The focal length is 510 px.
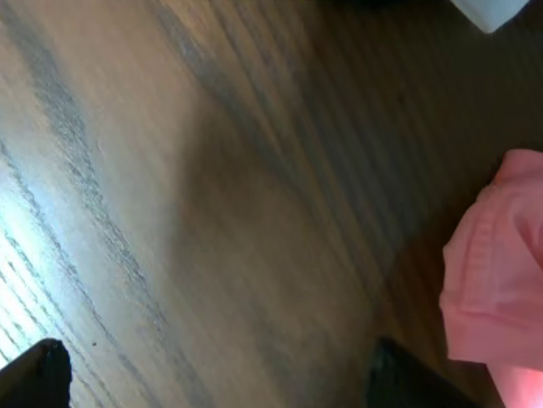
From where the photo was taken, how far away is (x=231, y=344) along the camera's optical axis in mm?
189

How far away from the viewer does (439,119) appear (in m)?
0.195

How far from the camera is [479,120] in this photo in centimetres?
19.8

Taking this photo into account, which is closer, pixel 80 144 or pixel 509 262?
pixel 80 144

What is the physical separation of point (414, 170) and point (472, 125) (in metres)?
0.028

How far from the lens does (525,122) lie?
0.665 feet

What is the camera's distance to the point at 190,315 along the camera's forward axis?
184 mm

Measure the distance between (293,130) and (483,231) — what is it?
76mm

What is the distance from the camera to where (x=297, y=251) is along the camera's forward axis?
19.0cm

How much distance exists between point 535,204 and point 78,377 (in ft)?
0.584

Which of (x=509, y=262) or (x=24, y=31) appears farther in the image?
(x=509, y=262)

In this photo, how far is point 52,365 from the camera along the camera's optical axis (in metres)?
0.083

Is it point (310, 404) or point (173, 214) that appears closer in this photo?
point (173, 214)

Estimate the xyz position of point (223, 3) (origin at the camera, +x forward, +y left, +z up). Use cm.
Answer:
(17.1, 1.7, 6.9)

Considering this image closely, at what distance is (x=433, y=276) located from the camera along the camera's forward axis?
0.203 m

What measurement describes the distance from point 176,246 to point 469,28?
13.3 cm

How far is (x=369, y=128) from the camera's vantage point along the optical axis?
189mm

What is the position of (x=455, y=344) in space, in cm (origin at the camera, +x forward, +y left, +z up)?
(18.6, -6.3, -4.9)

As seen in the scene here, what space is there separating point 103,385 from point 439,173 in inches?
5.79

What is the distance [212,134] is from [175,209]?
3.0 centimetres

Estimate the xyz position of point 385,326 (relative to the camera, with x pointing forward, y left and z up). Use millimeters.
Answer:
(202, -42, -47)
